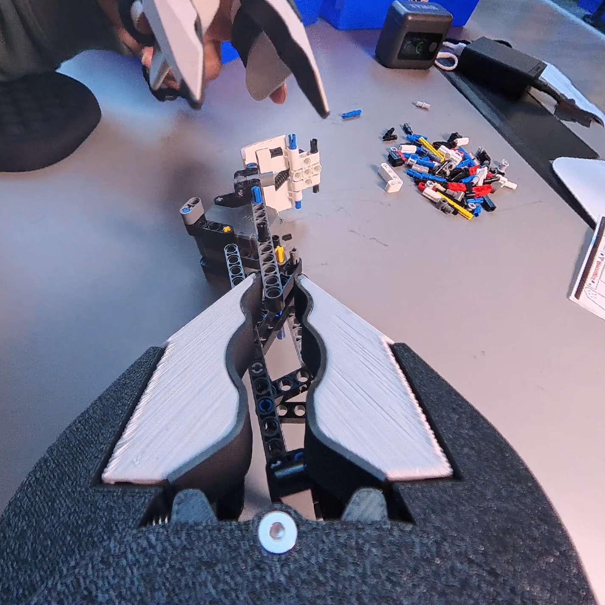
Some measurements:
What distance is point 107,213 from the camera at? 25 cm
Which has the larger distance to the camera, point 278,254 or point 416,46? point 416,46
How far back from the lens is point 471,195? 33 cm
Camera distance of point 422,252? 28 cm
